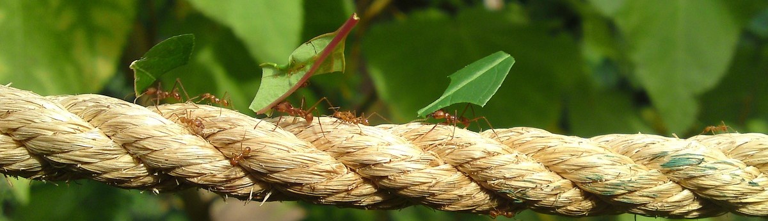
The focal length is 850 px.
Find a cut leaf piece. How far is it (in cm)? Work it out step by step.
Location: (302, 66)
Edges: (249, 107), (360, 18)
Size in the image = √((360 − 249)² + (107 − 18)²) = 142 px
Actual size ≈ 1.8 cm
Depth = focal length × actual size / size in the image = 850 × 1.8 / 142 = 10.8 cm
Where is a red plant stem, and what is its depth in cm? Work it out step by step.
Location: (319, 59)
Edges: (260, 113), (358, 16)
Size in the image = √((358 − 260)² + (113 − 16)²) = 138 px
Actual size ≈ 1.7 cm
Depth = focal length × actual size / size in the image = 850 × 1.7 / 138 = 10.5 cm
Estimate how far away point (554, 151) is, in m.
0.12
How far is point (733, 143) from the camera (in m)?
0.12
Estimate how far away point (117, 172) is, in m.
0.11
